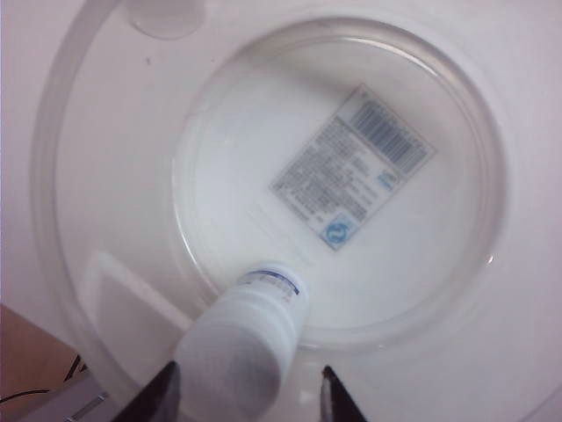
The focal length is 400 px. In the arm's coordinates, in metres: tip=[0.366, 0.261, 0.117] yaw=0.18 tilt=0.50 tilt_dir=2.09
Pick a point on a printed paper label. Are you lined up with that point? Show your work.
Printed paper label: pixel (353, 168)
Spot straight below the gripper: (271, 328)
Gap right in the picture ≈ 0.021 m
Gap up in the picture ≈ 0.049 m
Picture right, in the arm's axes = (cos(yaw), sin(yaw)) = (cos(0.18), sin(0.18)) = (0.984, 0.179)
Picture up, in the arm's axes = (-sin(yaw), cos(yaw)) = (-0.179, 0.984)
Move = gap right × picture right + gap up × picture up = 0.021 × (0.984, 0.179) + 0.049 × (-0.179, 0.984) = (0.012, 0.052) m
Goal = tip + move = (0.366, 0.261) + (0.012, 0.052) = (0.378, 0.313) m
Distance to move = √(0.012² + 0.052²) = 0.053 m
Lined up (within 0.02 m)? 0.053 ≥ 0.02, so no
